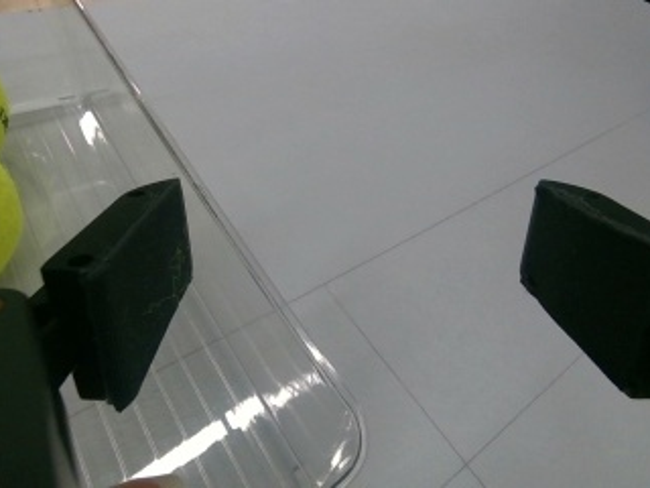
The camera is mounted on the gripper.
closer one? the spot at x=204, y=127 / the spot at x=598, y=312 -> the spot at x=598, y=312
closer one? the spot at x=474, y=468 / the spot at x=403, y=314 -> the spot at x=474, y=468
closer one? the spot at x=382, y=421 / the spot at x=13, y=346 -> the spot at x=13, y=346
